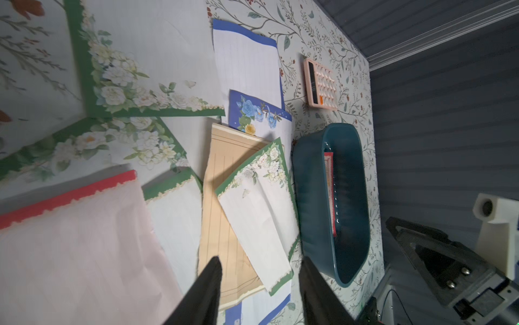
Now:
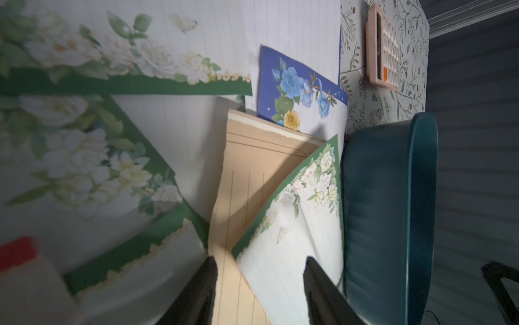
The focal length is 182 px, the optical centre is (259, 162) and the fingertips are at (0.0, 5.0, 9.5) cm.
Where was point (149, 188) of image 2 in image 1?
[174, 159]
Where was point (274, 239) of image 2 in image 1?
[240, 194]
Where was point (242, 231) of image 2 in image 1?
[220, 184]
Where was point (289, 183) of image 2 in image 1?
[249, 164]
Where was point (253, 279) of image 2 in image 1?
[228, 214]
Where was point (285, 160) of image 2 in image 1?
[247, 151]
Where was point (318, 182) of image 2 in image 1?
[270, 166]
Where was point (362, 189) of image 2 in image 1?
[305, 174]
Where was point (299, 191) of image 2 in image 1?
[256, 170]
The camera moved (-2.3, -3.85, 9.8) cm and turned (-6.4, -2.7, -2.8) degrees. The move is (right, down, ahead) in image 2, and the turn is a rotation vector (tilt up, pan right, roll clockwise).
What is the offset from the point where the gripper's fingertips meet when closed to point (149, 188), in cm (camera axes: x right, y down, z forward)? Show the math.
In image 1: (174, 159)
Lens distortion: small
Without the rotation = (174, 159) rotated by (6.4, 2.7, 2.8) degrees = (184, 135)
Parallax in y = 135 − 188 = -53 px
Pixels from centre = 135 − 162 = -27 px
Depth = (focal length × move down − pixels from centre × move ahead) ÷ parallax = (182 × (-3.85) − (-27) × 9.8) ÷ (-53) = (-700.7 − (-264.6)) ÷ (-53) = -436.1 ÷ (-53) = 8.2 cm
Right of the camera = (x − centre x) × depth ÷ focal length = (149 − 259) × 8.2 ÷ 182 = -5.0 cm
Down from the camera = (y − centre y) × depth ÷ focal length = (188 − 162) × 8.2 ÷ 182 = 1.2 cm
Offset = (right, down, depth) − fingertips = (-5.0, 1.2, 8.2) − (0.0, 5.0, 9.5) = (-5.0, -3.8, -1.3) cm
Between the fingers? no
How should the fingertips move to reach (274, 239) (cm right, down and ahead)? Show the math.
In image 1: (240, 194)
Lens distortion: small
Without the rotation = (240, 194) rotated by (6.4, 2.7, 2.8) degrees = (248, 173)
Parallax in y = 173 − 239 = -66 px
Pixels from centre = 173 − 162 = 11 px
Depth = (focal length × move down − pixels from centre × move ahead) ÷ parallax = (182 × (-3.85) − 11 × 9.8) ÷ (-66) = (-700.7 − 107.8) ÷ (-66) = -808.5 ÷ (-66) = 12.2 cm
Right of the camera ≈ 1.0 cm
Down from the camera ≈ 4.9 cm
Offset = (right, down, depth) − fingertips = (1.0, 4.9, 12.2) − (0.0, 5.0, 9.5) = (1.0, -0.1, 2.7) cm
Between the fingers? no
